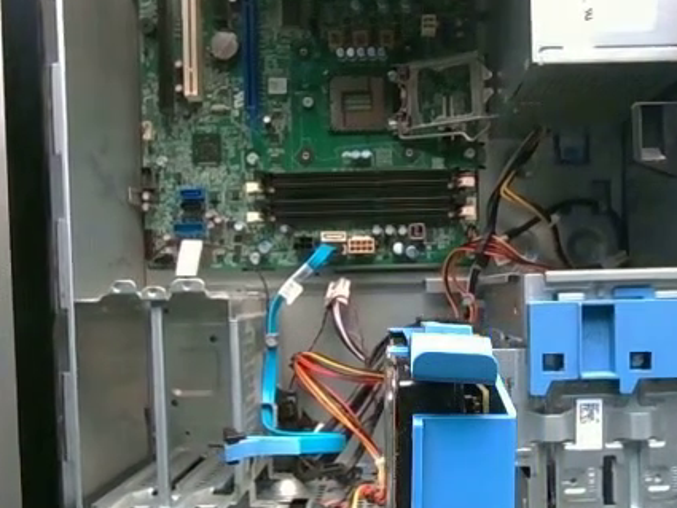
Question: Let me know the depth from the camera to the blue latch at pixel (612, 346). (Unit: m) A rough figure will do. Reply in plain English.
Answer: The camera's distance to the blue latch at pixel (612, 346) comes out to 0.29 meters.

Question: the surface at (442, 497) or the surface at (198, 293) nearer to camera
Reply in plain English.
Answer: Of the surface at (442, 497) and the surface at (198, 293), the camera is closer to the surface at (442, 497).

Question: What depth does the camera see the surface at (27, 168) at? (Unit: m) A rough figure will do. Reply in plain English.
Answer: The surface at (27, 168) has a depth from the camera of 0.32 meters.

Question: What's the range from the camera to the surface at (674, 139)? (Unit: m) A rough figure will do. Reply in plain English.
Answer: Measured from the camera, the surface at (674, 139) is 0.31 meters away.

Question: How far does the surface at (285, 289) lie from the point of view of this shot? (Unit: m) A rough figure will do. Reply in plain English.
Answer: The distance between the lens and the surface at (285, 289) is 0.41 meters.

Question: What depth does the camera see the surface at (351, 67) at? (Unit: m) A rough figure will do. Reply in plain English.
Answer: The image puts the surface at (351, 67) at a depth of 0.47 meters.

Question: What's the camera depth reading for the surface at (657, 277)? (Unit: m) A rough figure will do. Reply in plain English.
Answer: Measured from the camera, the surface at (657, 277) is 0.29 meters away.

